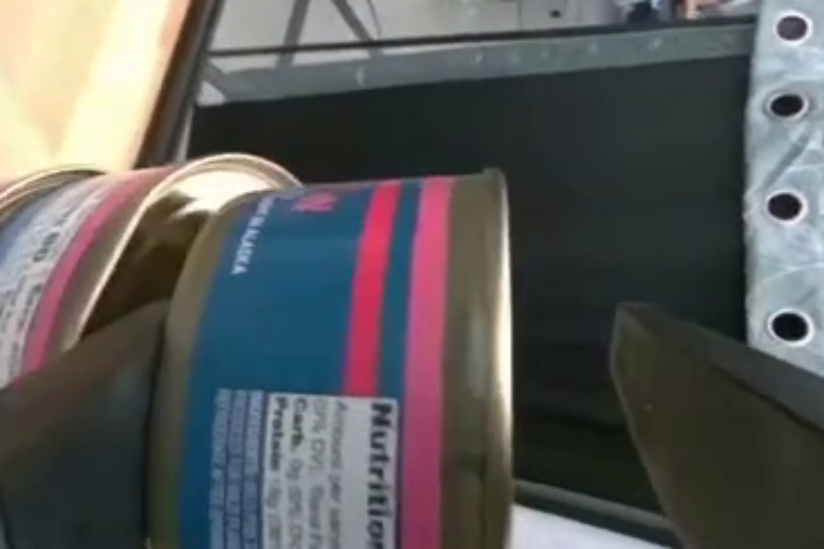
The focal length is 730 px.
Lateral offset, tool tip to the top tin located at 330,388? (in cm)
=> left 1.1
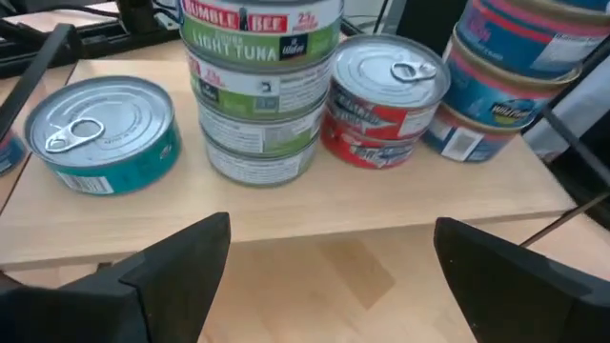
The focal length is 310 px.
Lateral offset, tool tip to the teal-sided tin located at 103,136? (in cm)
=> left 13.4
